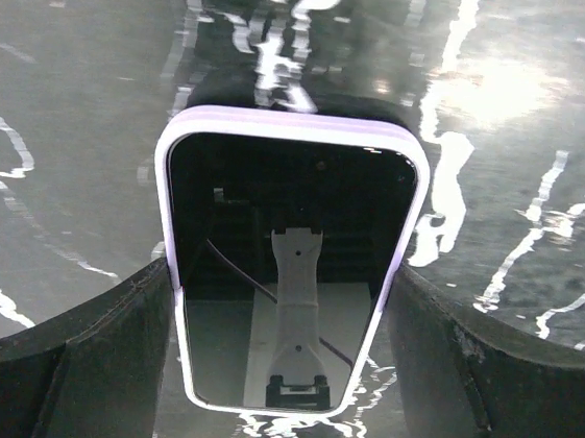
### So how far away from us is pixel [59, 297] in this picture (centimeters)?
17.1 centimeters

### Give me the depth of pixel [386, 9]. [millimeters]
98 millimeters

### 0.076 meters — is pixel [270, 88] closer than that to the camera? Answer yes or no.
No

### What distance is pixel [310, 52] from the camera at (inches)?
4.1 inches

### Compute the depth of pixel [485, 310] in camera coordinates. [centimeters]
16.2 centimeters

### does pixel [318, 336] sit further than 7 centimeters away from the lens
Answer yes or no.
Yes

